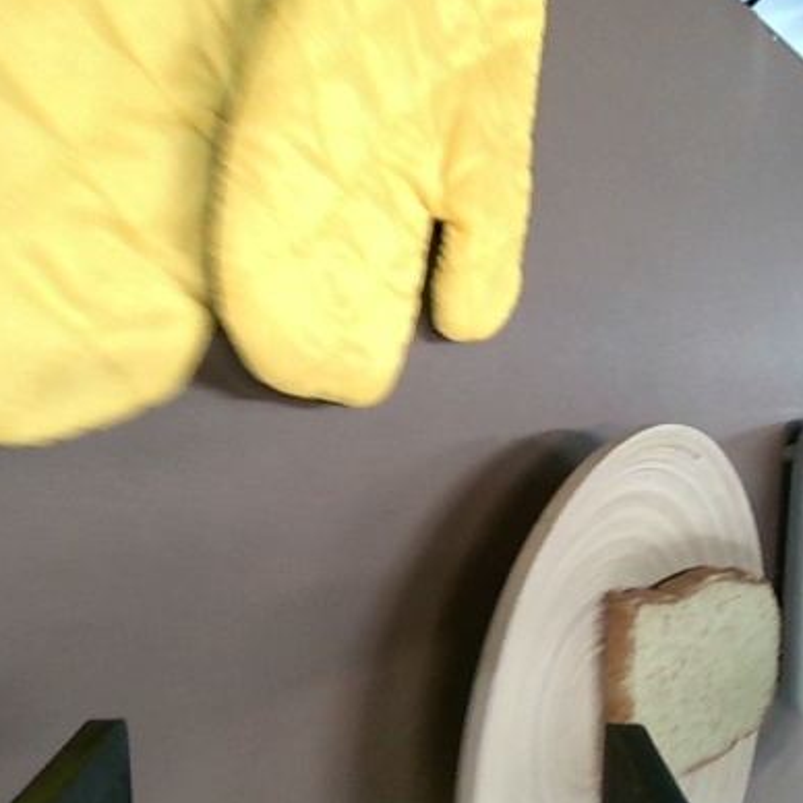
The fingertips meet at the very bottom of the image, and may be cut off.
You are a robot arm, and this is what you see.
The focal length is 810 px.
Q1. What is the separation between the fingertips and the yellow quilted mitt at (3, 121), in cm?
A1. approximately 16.8 centimetres

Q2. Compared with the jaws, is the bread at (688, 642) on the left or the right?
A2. right

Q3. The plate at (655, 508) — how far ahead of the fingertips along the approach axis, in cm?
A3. approximately 25.6 centimetres

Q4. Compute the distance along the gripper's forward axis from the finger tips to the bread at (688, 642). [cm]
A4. approximately 25.8 centimetres

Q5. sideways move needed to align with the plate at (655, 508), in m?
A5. 0.134 metres right

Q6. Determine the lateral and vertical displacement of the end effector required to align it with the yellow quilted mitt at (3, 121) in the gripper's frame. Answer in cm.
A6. 8.6 centimetres left, 14.0 centimetres up

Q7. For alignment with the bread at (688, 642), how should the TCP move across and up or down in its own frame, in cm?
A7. 15.5 centimetres right, 5.4 centimetres down

